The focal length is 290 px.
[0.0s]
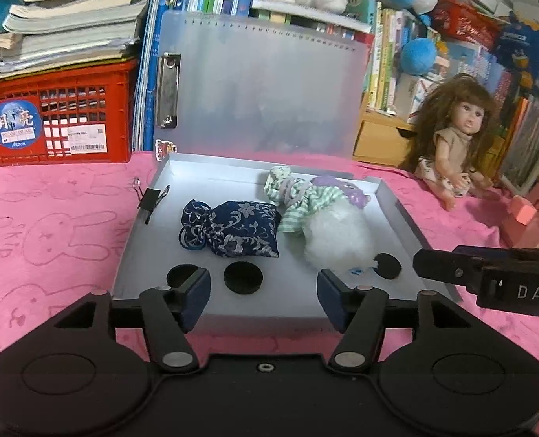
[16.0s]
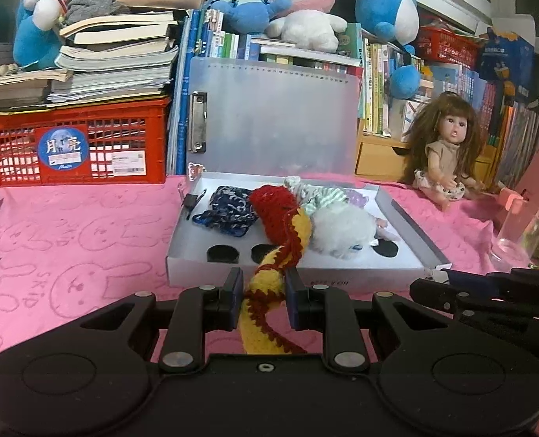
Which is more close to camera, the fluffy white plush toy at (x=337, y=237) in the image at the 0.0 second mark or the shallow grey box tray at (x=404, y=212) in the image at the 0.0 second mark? the fluffy white plush toy
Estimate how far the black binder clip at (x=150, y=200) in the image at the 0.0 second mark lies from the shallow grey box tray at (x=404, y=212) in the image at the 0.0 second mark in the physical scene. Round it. 0.30 m
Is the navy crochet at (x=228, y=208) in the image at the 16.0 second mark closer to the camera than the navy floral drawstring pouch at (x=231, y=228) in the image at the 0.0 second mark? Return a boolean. false
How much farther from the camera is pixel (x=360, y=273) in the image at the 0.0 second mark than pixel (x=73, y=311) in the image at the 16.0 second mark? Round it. 0.06 m
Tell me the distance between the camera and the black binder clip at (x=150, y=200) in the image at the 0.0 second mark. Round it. 0.27 m
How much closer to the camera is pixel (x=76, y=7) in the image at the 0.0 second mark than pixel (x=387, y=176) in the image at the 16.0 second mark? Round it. 0.40 m
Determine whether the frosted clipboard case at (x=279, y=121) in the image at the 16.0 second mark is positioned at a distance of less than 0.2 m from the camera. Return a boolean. false
